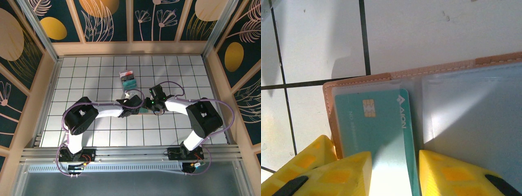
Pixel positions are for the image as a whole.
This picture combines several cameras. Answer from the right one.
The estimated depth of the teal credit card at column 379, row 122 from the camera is 3.7 in.
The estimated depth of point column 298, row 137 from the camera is 6.1 in.
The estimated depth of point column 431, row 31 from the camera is 3.3 in.
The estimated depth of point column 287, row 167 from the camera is 3.8 in.
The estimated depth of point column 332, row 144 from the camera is 4.9 in.
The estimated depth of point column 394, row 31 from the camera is 3.6 in.
